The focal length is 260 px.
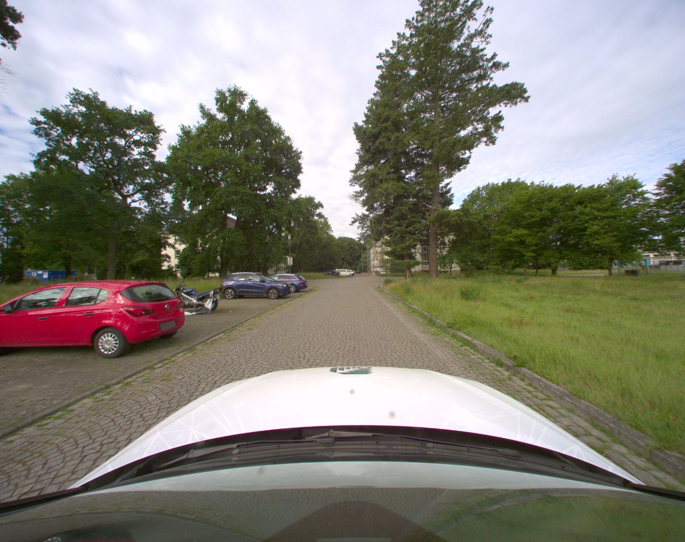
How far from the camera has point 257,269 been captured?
194ft

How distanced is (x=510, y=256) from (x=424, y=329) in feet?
113

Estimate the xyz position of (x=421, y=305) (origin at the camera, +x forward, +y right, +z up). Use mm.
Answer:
(9895, 2881, -1350)

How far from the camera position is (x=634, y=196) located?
23.6 metres

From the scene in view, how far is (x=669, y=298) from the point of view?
32.0 feet

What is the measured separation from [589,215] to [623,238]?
515 centimetres

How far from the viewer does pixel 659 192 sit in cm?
2014

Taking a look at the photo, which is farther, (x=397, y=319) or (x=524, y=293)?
(x=524, y=293)

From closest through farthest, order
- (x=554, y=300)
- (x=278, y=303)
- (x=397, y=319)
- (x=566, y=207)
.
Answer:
(x=397, y=319)
(x=554, y=300)
(x=278, y=303)
(x=566, y=207)

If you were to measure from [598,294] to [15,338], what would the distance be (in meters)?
19.4

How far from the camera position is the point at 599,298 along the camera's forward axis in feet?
34.4

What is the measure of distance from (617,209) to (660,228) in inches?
193

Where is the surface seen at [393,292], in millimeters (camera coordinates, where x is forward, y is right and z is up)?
(16699, 3033, -1461)

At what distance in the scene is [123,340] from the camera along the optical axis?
5046 millimetres

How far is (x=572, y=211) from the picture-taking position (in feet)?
95.8

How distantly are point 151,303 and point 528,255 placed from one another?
33.5 metres

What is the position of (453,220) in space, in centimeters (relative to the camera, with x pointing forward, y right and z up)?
(1972, 820, 372)

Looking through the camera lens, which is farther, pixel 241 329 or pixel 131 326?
pixel 241 329

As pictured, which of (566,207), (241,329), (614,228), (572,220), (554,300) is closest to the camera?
(241,329)

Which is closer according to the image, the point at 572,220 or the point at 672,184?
the point at 672,184

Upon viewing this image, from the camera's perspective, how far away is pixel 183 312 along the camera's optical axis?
636cm

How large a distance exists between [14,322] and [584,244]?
136 feet

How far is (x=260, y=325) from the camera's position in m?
7.49
